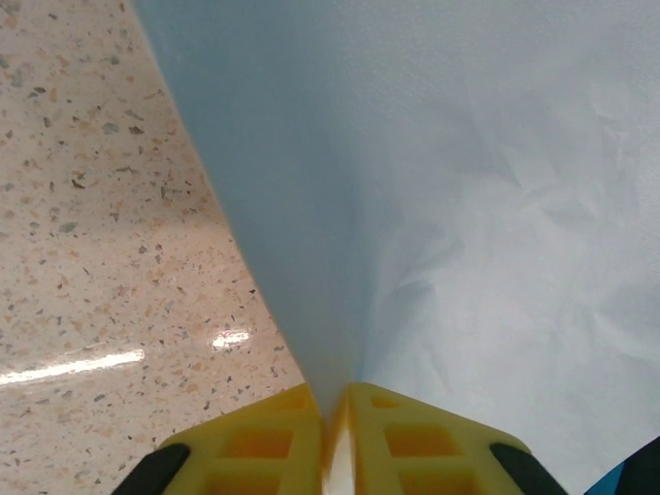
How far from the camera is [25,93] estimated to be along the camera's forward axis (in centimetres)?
10.3

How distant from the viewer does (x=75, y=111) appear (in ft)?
0.355

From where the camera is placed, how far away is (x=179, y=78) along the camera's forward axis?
11.6 centimetres

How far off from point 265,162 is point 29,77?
0.065 meters

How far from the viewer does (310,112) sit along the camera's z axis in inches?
5.07

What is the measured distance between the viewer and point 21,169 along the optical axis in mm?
107

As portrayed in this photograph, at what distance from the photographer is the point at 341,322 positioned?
0.156 m

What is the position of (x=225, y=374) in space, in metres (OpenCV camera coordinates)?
(-0.039, 0.046, 0.150)

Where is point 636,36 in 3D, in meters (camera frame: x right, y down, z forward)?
(0.112, -0.079, 0.147)

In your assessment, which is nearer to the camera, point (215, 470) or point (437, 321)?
point (215, 470)

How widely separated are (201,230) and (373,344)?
0.078 metres

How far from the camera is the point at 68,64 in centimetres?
10.5

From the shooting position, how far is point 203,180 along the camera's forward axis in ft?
0.416

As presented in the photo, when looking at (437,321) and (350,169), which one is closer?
(350,169)

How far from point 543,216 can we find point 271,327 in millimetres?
116

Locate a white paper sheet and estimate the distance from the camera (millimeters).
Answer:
(464,206), 150 millimeters

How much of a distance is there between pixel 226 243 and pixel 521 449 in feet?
0.340

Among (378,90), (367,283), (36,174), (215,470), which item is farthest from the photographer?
(367,283)
